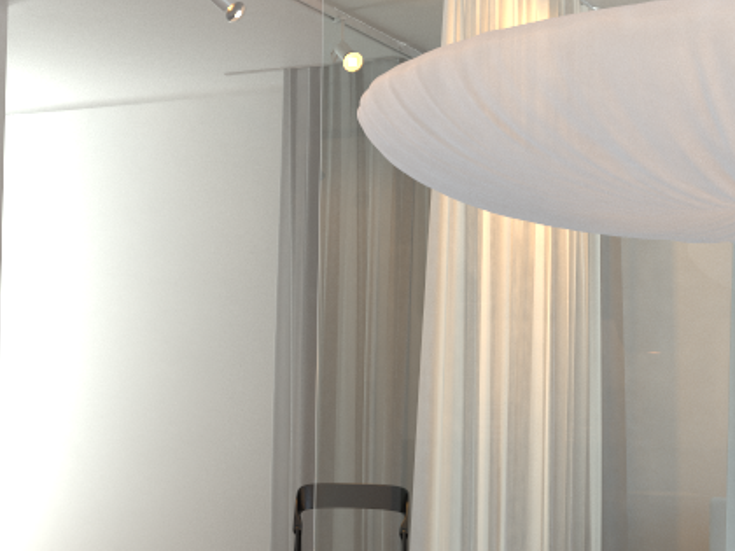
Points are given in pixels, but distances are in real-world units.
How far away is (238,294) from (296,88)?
1.17m

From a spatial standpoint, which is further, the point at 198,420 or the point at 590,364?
the point at 198,420

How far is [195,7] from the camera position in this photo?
656 cm

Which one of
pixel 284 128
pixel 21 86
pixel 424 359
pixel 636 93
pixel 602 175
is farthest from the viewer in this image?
pixel 21 86

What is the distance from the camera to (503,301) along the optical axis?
402 cm

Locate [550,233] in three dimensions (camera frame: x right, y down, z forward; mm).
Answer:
(462, -105, 3976)

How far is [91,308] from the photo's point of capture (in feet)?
28.0

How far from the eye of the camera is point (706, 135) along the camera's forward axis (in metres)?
2.08

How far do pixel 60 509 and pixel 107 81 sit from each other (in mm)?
2396

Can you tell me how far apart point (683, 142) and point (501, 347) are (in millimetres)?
1944

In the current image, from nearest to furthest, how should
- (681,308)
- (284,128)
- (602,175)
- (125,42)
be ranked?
(602,175), (681,308), (125,42), (284,128)

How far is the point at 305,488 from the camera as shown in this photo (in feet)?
22.3

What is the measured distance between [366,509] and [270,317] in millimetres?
3980

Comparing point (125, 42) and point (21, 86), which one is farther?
point (21, 86)

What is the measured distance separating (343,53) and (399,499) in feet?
4.01

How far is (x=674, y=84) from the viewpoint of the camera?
1.99 meters

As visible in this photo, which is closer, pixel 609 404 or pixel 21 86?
pixel 609 404

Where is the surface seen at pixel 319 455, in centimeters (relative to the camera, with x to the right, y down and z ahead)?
(-13, 49, 420)

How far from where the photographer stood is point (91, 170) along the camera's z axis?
861 centimetres

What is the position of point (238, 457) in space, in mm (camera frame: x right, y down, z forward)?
(-676, 956, 8071)

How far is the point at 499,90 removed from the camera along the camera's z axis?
2.13 metres

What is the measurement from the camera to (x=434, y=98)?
7.37ft

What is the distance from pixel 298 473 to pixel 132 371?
1365 millimetres
